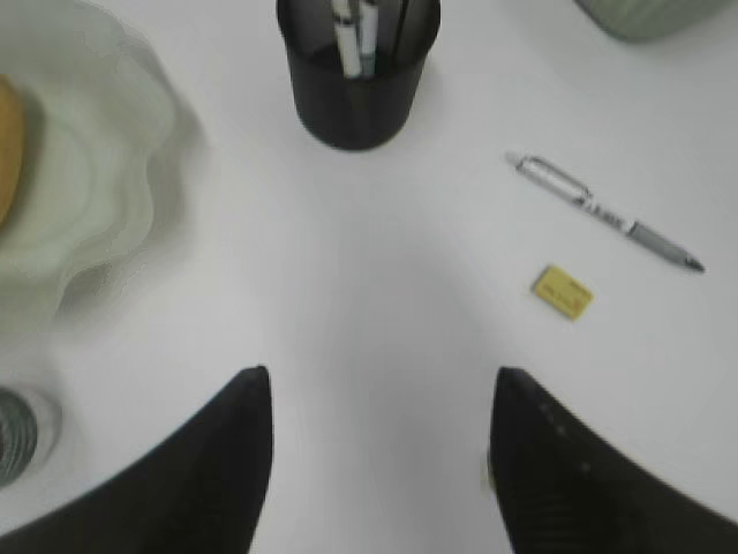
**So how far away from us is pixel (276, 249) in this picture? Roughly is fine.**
36 centimeters

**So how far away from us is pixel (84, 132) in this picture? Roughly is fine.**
36 centimeters

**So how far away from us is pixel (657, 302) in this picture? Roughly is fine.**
37 centimeters

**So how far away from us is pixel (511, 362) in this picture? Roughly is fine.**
35 centimeters

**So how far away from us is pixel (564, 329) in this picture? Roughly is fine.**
36 centimeters

